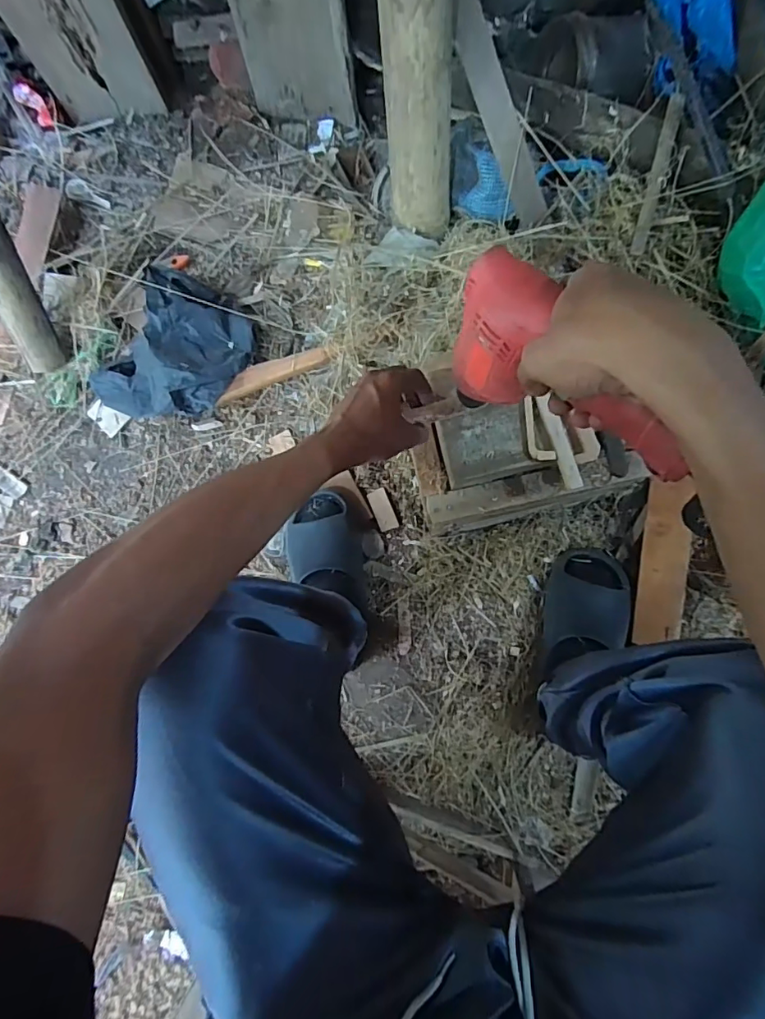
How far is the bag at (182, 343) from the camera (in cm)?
74.4
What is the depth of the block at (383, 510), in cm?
73.6
